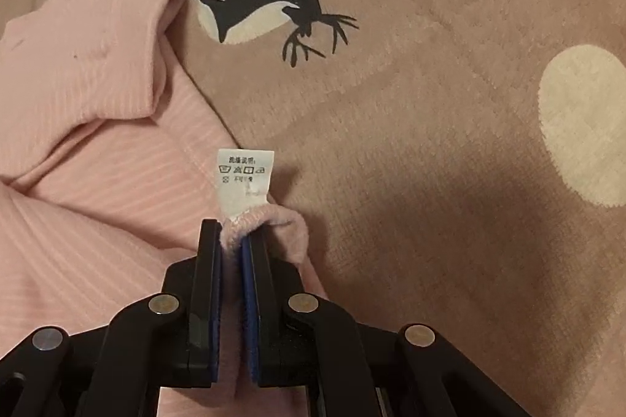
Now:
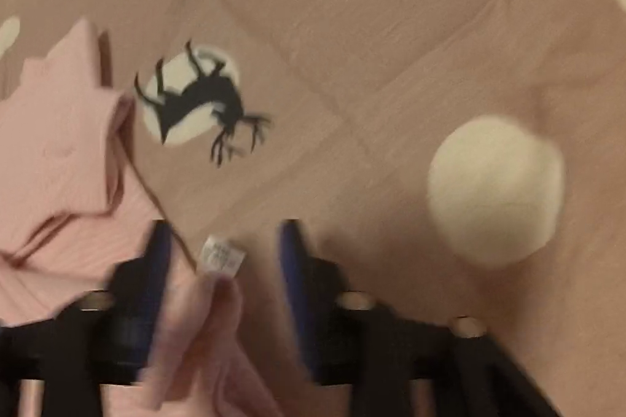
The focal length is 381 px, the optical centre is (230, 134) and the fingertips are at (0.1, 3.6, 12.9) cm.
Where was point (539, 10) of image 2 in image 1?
out of view
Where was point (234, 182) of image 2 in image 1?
[312, 85]
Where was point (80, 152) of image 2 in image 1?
[119, 50]
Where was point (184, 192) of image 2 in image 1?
[248, 94]
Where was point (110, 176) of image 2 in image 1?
[156, 75]
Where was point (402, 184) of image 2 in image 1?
[511, 100]
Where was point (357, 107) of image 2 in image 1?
[455, 12]
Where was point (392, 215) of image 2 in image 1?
[502, 134]
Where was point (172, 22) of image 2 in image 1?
out of view
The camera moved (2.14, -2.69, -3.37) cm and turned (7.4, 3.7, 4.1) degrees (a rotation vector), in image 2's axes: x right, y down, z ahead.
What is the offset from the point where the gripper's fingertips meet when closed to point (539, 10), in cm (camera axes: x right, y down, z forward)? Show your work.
Same point in image 1: out of view, so can't triangulate
Depth by eye ~ 16.0 cm
Right of the camera ~ 18.2 cm
Down from the camera ~ -7.3 cm
Offset = (right, down, depth) - fingertips = (18.2, -7.3, 16.0) - (0.1, 3.6, 12.9) = (18.1, -10.9, 3.1) cm
Is that point where the fingertips would close? no
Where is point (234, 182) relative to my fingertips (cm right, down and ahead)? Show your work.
Same point in image 1: (312, 85)
Lens distortion: small
Without the rotation = (312, 85) rotated by (-7.4, -3.7, -4.1) degrees = (284, 130)
Shift in y = 130 - 182 = -52 px
Pixels from centre = 130 - 134 = -4 px
Depth = (focal length * move down - pixels from centre * move ahead) / shift = (381 * (-2.69) - (-4) * (-3.37)) / (-52) = (-1024.89 - 13.48) / (-52) = -1038.37 / (-52) = 20.0 cm
Right of the camera = (x - centre x) * depth / focal length = (234 - 230) * 20.0 / 381 = 0.2 cm
Down from the camera = (y - centre y) * depth / focal length = (182 - 134) * 20.0 / 381 = 2.5 cm
Offset = (right, down, depth) - fingertips = (0.2, 2.5, 20.0) - (0.1, 3.6, 12.9) = (0.1, -1.1, 7.1) cm
Is that point where the fingertips would close? no
